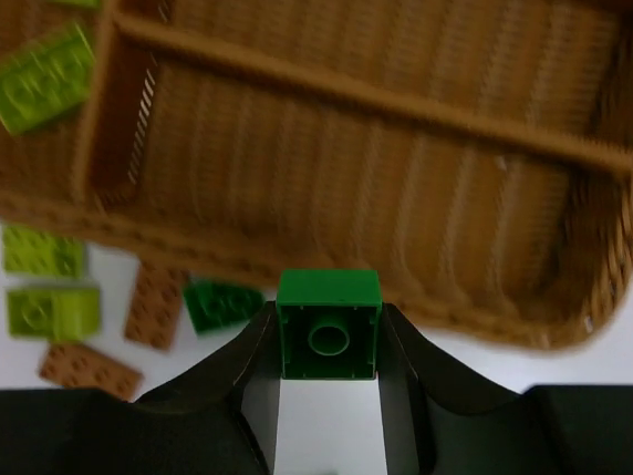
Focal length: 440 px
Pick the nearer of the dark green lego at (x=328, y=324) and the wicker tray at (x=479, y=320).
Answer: the dark green lego
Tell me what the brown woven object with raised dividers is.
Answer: It is a wicker-style tray with compartments.
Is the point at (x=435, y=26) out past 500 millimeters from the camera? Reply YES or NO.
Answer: NO
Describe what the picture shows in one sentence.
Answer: A black gripper holds a green toy brick above a white surface, with a brown woven tray with compartments and several lime green, brown and dark green bricks nearby.
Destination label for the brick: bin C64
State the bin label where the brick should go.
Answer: Bin C64
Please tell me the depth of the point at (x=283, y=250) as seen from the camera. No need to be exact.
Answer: about 245 millimeters
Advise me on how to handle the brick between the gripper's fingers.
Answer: Keep a steady, moderate grip on its opposite sides so it doesn't slip or twist.
